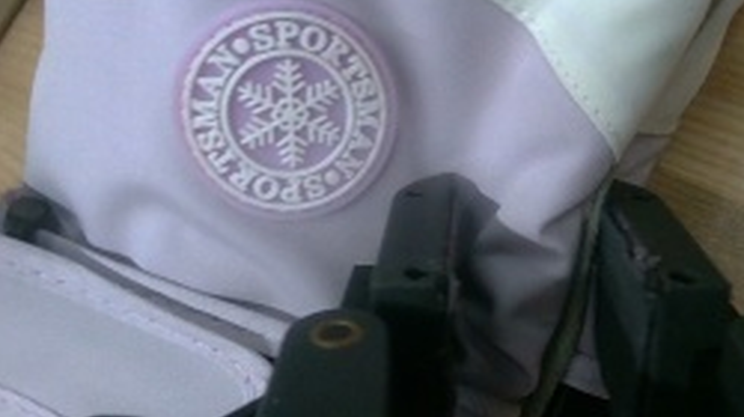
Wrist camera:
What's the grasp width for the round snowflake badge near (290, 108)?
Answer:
roughly 3.1 cm
